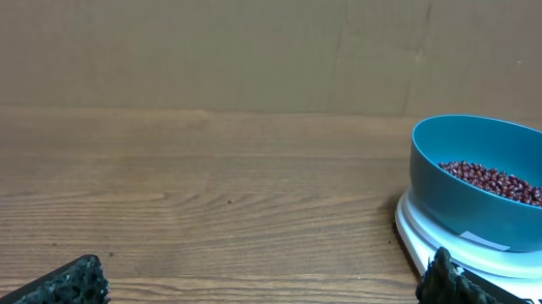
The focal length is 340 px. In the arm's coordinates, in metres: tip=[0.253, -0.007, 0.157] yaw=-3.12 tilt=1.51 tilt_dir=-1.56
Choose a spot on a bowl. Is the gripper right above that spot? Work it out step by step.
Bowl: at (499, 199)
Going straight down, the gripper lands: below the picture
Error right in the picture ≈ 0.175 m
Error up in the picture ≈ 0.132 m
Picture right, in the arm's axes = (cos(yaw), sin(yaw)) = (cos(-3.12), sin(-3.12)) = (-1.000, -0.022)
Picture up, in the arm's axes = (-sin(yaw), cos(yaw)) = (0.022, -1.000)
Move = error right · picture right + error up · picture up = 0.175 · (-1.000, -0.022) + 0.132 · (0.022, -1.000) = (-0.172, -0.136) m
Target = tip + move = (0.253, -0.007) + (-0.172, -0.136) = (0.081, -0.143) m
Length of the move = √((-0.172)² + (-0.136)²) = 0.219 m
Lined up (within 0.02 m)? 0.219 ≥ 0.02, so no
